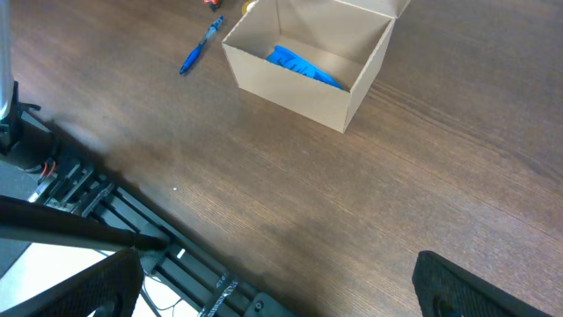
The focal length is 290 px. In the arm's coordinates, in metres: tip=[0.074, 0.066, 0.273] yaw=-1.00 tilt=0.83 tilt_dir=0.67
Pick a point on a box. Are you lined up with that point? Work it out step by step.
Box: pixel (332, 31)
Going straight down, the gripper lands at: (303, 273)
Offset right in the image ≈ 0.057 m
Offset up in the image ≈ 0.354 m
Image right, in the arm's axes = (cos(yaw), sin(yaw)) = (cos(-1.00), sin(-1.00)) = (0.540, -0.841)
Image up, in the arm's axes = (-sin(yaw), cos(yaw)) = (0.841, 0.540)
Move = offset right × image right + offset up × image up = 0.057 × (0.540, -0.841) + 0.354 × (0.841, 0.540) = (0.328, 0.143) m
Target = tip + move = (0.074, 0.066) + (0.328, 0.143) = (0.402, 0.209) m
Length of the move = √(0.328² + 0.143²) = 0.358 m
Lined up (within 0.02 m)? 0.358 ≥ 0.02, so no
